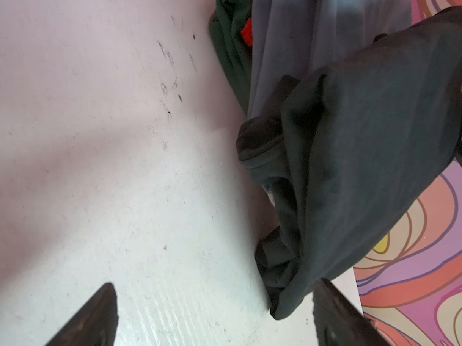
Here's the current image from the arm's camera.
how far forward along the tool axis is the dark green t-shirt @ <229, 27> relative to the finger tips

0.166 meters

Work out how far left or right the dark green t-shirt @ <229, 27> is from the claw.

right: 0.018 meters

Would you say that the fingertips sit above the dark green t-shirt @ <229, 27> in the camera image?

no

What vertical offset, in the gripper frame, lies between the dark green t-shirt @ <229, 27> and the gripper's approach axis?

up: 0.080 meters

